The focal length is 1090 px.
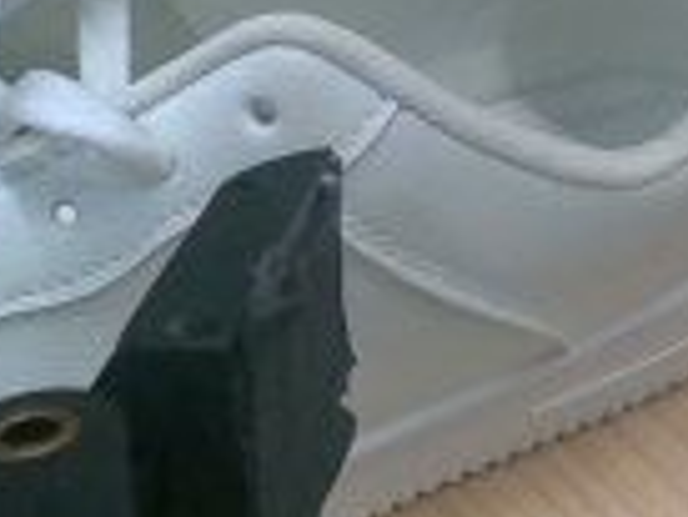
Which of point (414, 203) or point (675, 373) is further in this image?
point (675, 373)

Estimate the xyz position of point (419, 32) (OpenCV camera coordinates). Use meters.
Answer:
(0.016, -0.046, 0.221)

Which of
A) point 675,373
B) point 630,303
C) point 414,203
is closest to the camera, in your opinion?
point 414,203

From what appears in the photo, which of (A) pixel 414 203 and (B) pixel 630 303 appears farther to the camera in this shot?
(B) pixel 630 303

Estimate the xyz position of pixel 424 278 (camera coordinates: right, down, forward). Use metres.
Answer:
(0.013, 0.003, 0.168)

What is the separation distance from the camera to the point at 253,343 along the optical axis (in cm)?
7.7

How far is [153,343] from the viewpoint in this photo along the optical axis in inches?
3.00

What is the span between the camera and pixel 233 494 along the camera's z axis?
77 millimetres

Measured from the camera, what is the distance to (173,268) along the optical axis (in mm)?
87

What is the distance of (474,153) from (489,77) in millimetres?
84

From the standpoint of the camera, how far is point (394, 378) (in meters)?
0.181

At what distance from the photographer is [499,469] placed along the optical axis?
0.722ft

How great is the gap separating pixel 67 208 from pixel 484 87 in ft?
0.358

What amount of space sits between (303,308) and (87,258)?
0.266 ft

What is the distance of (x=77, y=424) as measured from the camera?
7.6 centimetres

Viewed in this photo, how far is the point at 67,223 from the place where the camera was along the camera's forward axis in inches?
6.32

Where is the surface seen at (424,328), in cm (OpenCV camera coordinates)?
(1.3, 1.1, 17.5)

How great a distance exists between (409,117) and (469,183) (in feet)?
0.047

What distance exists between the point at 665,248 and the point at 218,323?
12.1 cm

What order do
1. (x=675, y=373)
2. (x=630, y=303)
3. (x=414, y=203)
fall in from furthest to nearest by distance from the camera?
(x=675, y=373)
(x=630, y=303)
(x=414, y=203)

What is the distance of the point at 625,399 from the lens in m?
0.216

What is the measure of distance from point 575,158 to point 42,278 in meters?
0.080

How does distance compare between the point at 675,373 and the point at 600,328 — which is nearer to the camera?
the point at 600,328
